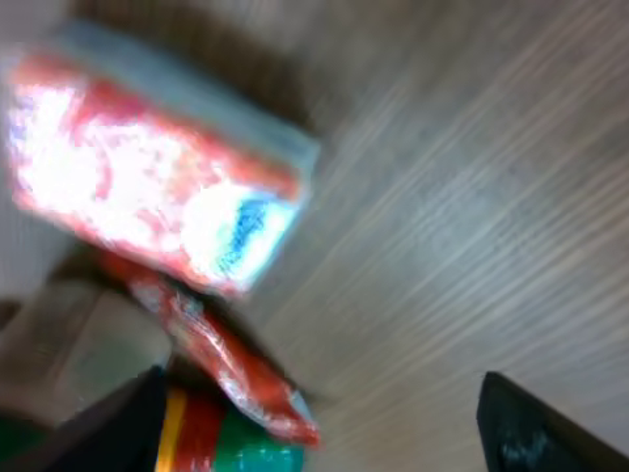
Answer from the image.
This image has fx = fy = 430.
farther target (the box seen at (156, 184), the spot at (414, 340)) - The spot at (414, 340)
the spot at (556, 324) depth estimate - 16.2 cm
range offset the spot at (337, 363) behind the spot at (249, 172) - 10.5 cm
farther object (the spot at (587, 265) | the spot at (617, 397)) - The spot at (617, 397)
